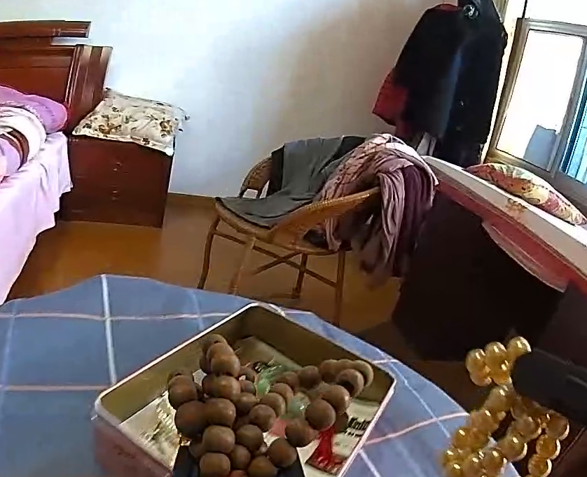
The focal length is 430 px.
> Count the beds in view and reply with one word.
One
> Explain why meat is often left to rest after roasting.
Resting lets the juices settle back through the meat, so less runs out when it is carved.
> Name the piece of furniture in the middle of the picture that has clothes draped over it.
A wicker chair
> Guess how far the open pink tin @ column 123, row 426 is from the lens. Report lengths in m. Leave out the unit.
0.21
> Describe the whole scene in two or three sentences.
This is a bedroom with a wooden floor, a bed and a dark nightstand on the left, and a window on the right. Clothes are draped over a chair and hung up near the window. In the foreground, brown beads are held over an open tin on a blue checked cloth, with shiny golden beads off to the right.
